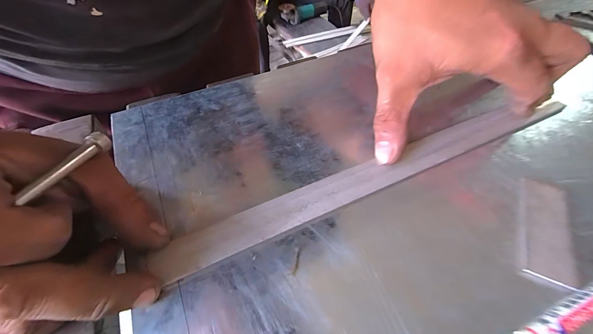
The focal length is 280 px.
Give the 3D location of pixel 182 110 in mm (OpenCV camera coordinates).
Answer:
(-104, -52, 255)

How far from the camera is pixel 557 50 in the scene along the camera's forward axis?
188 millimetres

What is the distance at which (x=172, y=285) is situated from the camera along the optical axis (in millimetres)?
157

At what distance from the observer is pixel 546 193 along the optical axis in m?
0.188

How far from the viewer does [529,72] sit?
192mm

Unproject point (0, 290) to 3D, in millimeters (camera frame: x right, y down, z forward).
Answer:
(-111, 46, 105)

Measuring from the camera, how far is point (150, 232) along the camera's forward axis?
16.1 centimetres

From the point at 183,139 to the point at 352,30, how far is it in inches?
46.29

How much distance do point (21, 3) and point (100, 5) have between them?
0.052 metres

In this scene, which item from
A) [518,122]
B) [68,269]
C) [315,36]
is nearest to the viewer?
[68,269]

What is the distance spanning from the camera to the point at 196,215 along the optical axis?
0.612 ft

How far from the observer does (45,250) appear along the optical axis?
11.9 centimetres

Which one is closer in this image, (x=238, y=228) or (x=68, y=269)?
(x=68, y=269)

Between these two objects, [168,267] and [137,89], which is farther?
[137,89]

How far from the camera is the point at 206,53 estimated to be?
38.2 centimetres

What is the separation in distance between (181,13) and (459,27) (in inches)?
10.13

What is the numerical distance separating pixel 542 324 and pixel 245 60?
480mm

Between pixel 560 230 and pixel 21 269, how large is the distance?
273mm

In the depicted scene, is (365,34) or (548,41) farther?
(365,34)

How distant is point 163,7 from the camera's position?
26.9 cm

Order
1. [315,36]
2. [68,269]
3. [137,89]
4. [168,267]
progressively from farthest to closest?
[315,36], [137,89], [168,267], [68,269]

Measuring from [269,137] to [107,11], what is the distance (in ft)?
0.576

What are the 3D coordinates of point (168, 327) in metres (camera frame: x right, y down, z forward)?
(-0.066, 0.083, 0.144)
